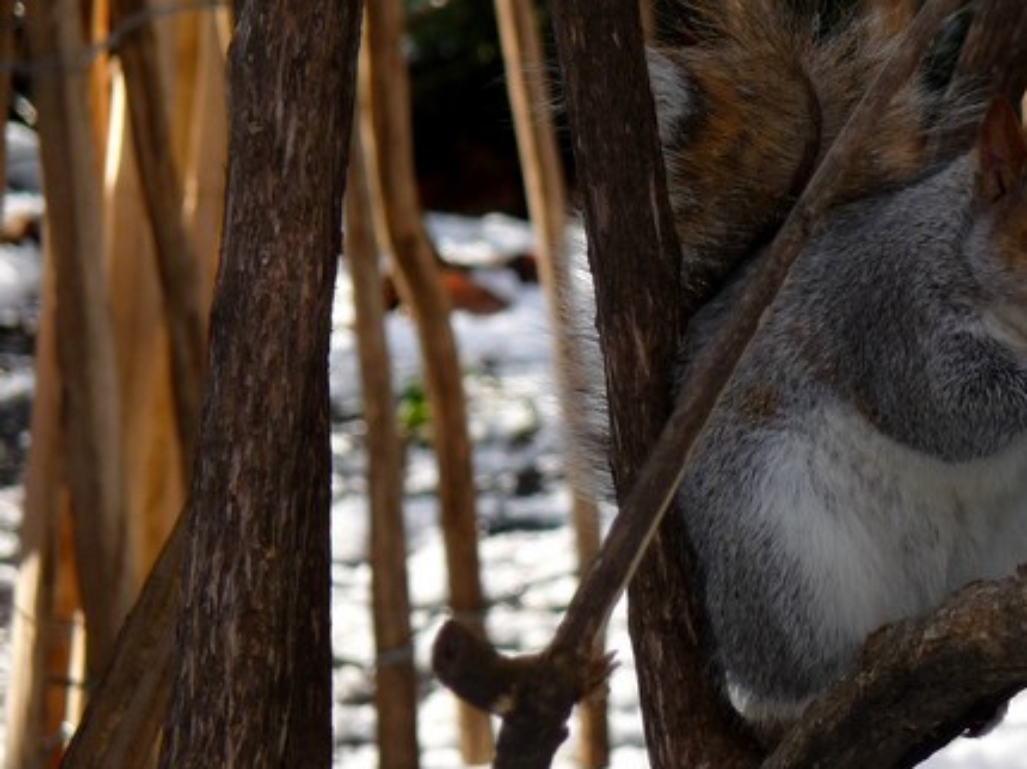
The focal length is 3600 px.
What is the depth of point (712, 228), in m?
1.289
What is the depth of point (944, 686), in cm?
96.9
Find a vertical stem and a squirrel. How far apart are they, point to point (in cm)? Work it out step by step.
Vertical stem: at (421, 294), depth ≈ 167.1 cm
Squirrel: at (884, 347), depth ≈ 128.3 cm
Difference across the image ≈ 22.3 cm
Depth difference = 167.1 - 128.3 = 38.8 cm
Total distance = sqrt(difference across the image^2 + depth difference^2) = sqrt(22.3^2 + 38.8^2) = 44.8 cm
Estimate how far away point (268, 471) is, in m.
1.048
